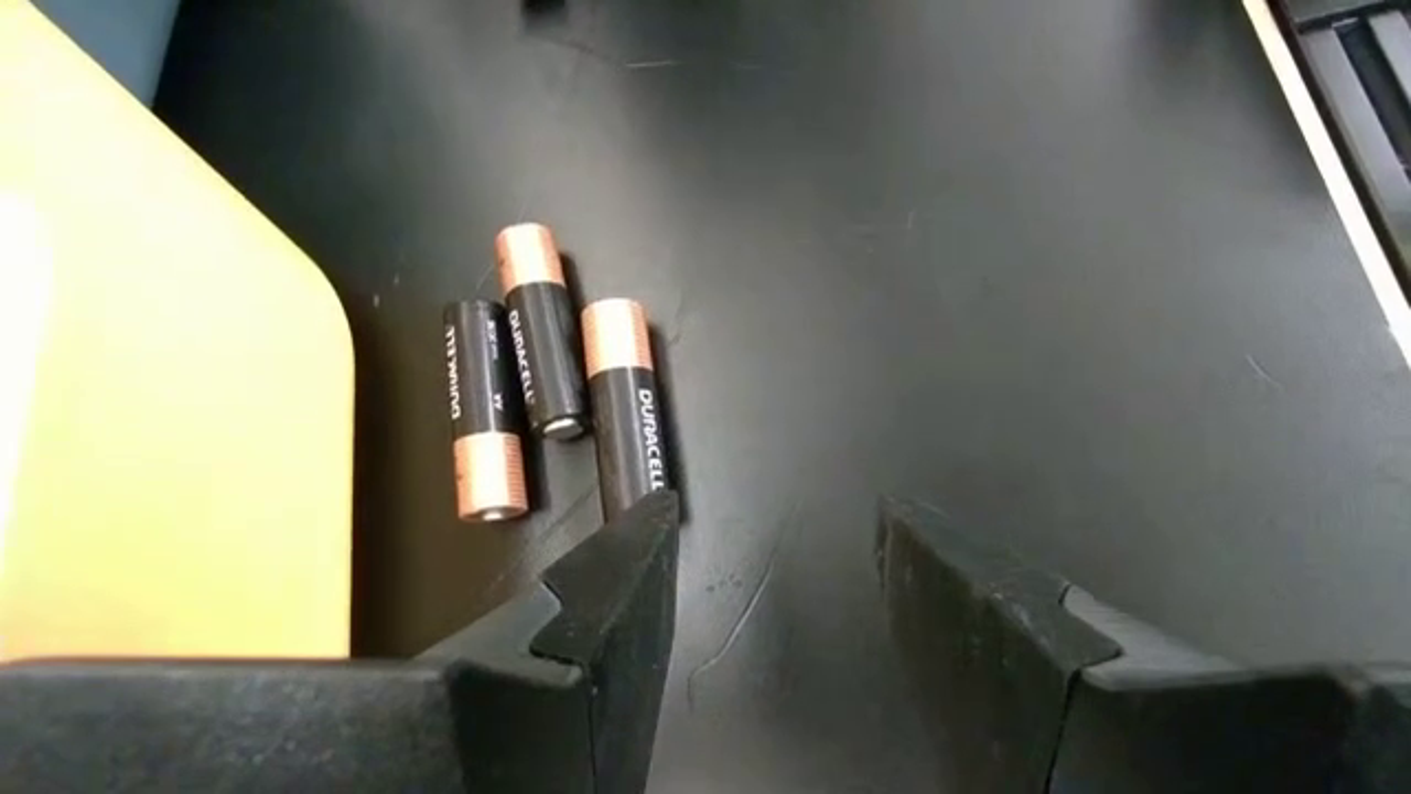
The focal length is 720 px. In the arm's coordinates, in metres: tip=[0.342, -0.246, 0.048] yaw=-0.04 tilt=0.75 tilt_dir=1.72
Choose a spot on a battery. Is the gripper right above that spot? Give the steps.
Battery: pixel (492, 497)
Going straight down, the gripper lands at: (798, 571)
Gap right in the image: about -0.061 m
Gap up in the image: about 0.015 m
Image right, in the arm's axes = (cos(yaw), sin(yaw)) = (cos(-0.04), sin(-0.04)) = (0.999, -0.040)
Image up, in the arm's axes = (-sin(yaw), cos(yaw)) = (0.040, 0.999)
Move = gap right * image right + gap up * image up = -0.061 * (0.999, -0.040) + 0.015 * (0.040, 0.999) = (-0.060, 0.017) m
Goal = tip + move = (0.342, -0.246) + (-0.060, 0.017) = (0.282, -0.229) m
Distance to move = sqrt((-0.060)^2 + 0.017^2) = 0.062 m
Lined up (within 0.02 m)? 0.062 >= 0.02, so no
